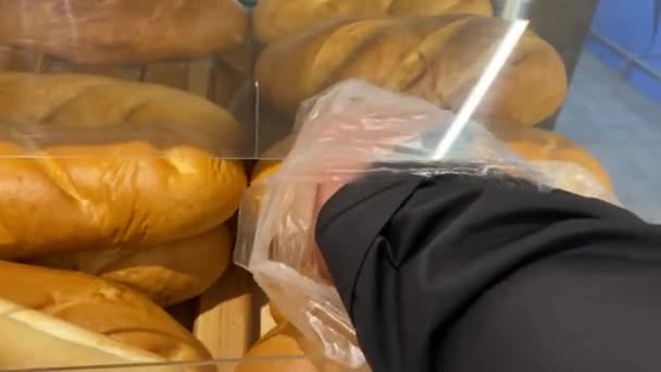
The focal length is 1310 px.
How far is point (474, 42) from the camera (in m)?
1.03
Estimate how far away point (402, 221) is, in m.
0.85
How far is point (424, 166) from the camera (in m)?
0.94
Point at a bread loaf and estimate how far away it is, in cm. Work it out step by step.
Position in the image: (419, 65)
Endpoints: (260, 57), (564, 74)
Size in the image = √((564 − 260)² + (74 − 57)²) = 304 px
True size ≈ 24.3 cm
Depth = focal length × true size / size in the image = 1310 × 24.3 / 304 = 104.7 cm
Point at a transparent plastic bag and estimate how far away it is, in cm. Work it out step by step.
Position in the image: (346, 159)
Endpoints: (245, 267), (476, 123)
Size in the image = √((476 − 245)² + (267 − 123)²) = 272 px
True size ≈ 20.1 cm
Depth = focal length × true size / size in the image = 1310 × 20.1 / 272 = 96.8 cm
